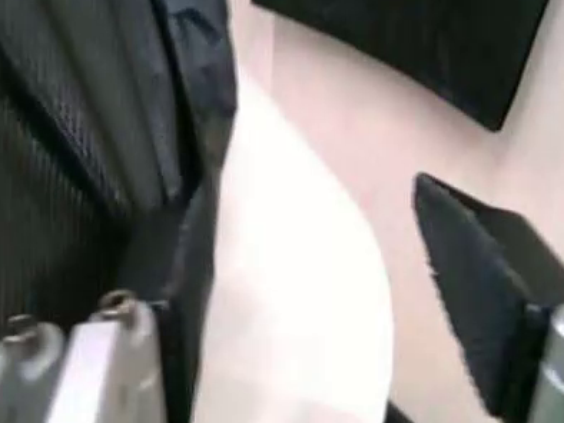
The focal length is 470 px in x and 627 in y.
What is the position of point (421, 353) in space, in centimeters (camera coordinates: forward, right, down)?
(61.7, 18.2, 13.9)

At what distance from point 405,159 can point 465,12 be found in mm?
149

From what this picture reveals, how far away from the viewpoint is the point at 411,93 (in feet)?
1.679

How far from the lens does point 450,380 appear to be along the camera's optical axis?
59.9 centimetres

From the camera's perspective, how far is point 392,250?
0.596m

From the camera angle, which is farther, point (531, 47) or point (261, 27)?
point (261, 27)

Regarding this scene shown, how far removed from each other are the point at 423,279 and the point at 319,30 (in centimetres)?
25.7

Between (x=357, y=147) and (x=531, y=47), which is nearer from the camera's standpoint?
(x=531, y=47)

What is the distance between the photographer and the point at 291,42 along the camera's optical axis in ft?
1.968

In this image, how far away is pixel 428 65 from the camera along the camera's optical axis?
46.5 cm

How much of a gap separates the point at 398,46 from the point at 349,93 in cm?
9.6

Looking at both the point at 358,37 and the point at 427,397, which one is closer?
the point at 358,37

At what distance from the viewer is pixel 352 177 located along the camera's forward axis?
0.603 m

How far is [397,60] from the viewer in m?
0.487

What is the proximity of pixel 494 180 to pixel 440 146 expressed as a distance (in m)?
0.061

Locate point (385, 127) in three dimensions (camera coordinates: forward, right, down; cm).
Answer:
(54.7, 12.0, -7.4)

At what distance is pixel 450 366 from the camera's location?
592mm
